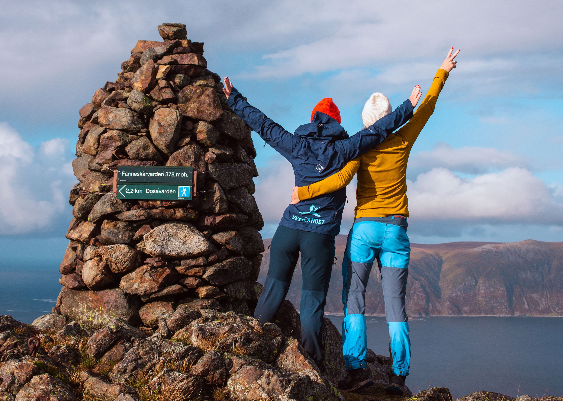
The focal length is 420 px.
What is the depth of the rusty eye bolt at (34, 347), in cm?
575.0
